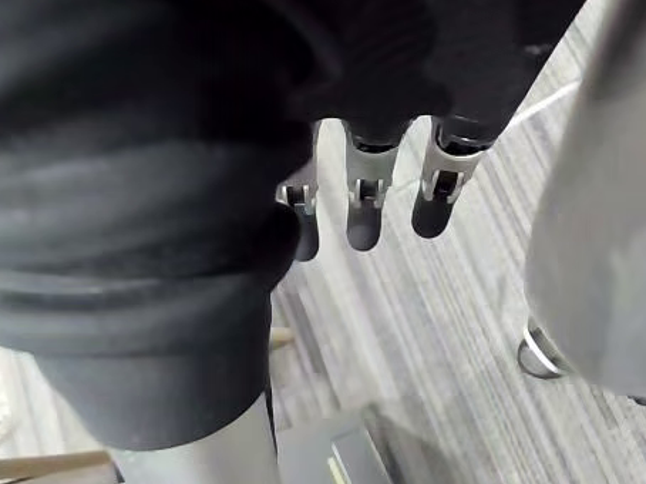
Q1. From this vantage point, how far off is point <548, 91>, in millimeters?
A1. Maybe 580 millimeters.

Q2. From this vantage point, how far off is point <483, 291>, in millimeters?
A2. Maybe 571 millimeters.

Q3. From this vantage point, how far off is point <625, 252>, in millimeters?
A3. Maybe 141 millimeters.

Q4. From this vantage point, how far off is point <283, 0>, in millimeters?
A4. Maybe 49 millimeters.

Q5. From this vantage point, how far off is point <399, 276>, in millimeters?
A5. Maybe 638 millimeters.

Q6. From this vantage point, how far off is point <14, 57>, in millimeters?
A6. Maybe 38 millimeters.

